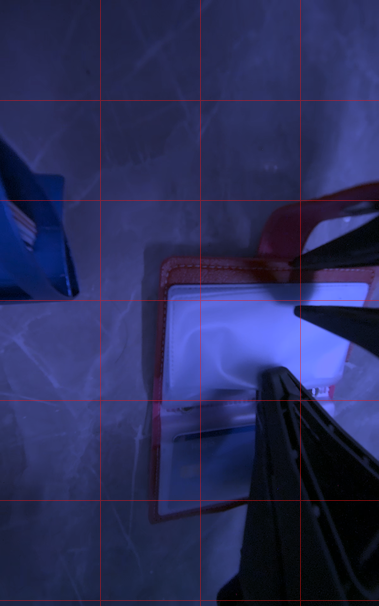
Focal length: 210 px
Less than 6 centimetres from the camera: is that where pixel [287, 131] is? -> no
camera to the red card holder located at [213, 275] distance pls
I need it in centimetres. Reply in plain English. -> Depth: 9.4 centimetres.
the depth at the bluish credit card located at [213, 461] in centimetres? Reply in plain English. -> Around 12.2 centimetres.
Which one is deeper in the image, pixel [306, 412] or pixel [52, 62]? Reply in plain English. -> I'd go with pixel [306, 412].
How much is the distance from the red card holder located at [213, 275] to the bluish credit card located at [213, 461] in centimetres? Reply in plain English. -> Somewhere around 10.8 centimetres.
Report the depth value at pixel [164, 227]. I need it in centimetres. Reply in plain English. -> 8.8 centimetres from the camera.
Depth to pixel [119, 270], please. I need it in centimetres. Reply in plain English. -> Roughly 8.9 centimetres from the viewpoint.
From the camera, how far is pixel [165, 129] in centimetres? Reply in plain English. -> It's roughly 7.9 centimetres from the lens.
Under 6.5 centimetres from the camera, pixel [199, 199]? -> no
